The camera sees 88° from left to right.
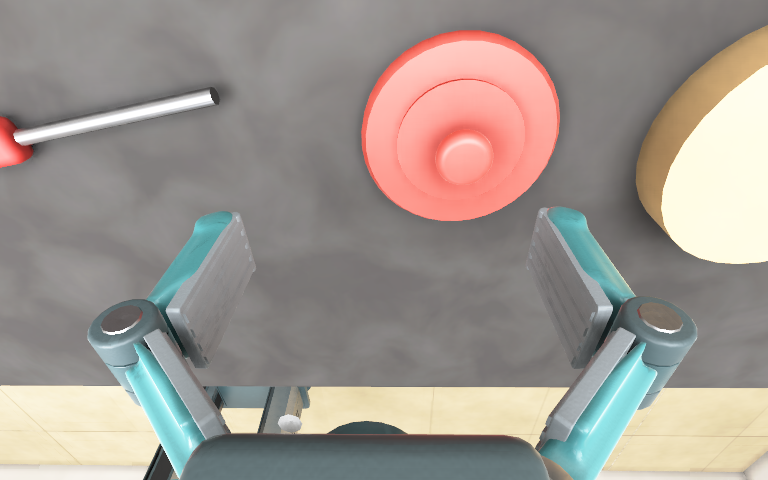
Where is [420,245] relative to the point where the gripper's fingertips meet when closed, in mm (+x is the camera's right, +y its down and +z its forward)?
(18, 4, 71)

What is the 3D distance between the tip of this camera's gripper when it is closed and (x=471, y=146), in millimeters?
47

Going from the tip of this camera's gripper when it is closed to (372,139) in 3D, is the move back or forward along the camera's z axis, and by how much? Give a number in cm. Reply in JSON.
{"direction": "forward", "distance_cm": 2.8}

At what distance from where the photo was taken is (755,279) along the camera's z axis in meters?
0.217

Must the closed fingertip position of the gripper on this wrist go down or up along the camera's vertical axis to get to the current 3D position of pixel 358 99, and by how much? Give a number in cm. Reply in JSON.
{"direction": "up", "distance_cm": 5.7}

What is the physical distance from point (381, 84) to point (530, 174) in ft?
0.245

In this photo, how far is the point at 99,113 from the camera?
0.525 feet

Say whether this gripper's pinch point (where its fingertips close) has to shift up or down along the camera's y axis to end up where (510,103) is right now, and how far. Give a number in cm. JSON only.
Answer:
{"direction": "up", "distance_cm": 5.2}

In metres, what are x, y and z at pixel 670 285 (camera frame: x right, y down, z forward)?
(0.160, 0.025, 0.221)

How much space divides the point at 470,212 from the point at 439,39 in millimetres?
76

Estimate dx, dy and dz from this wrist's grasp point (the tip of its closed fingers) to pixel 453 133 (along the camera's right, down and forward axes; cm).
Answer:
(2.4, -3.9, 1.2)

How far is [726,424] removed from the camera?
169.3 centimetres

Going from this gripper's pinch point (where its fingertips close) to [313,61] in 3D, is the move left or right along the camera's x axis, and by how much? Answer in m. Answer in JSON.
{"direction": "left", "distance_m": 0.029}

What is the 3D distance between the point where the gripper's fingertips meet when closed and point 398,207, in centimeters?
6.0

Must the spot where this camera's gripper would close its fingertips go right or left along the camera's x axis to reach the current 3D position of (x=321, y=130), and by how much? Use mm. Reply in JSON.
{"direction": "left", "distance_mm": 28}

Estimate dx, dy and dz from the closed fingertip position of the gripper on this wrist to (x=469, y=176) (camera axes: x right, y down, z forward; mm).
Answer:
(32, -24, 17)

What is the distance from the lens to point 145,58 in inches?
6.10

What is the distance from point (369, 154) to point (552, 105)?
7.5cm

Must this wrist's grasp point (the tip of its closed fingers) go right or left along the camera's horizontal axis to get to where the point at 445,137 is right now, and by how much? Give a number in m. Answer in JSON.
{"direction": "right", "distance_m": 0.022}

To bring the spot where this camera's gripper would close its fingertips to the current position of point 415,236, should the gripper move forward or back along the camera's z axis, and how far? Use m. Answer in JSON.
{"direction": "forward", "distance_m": 0.068}
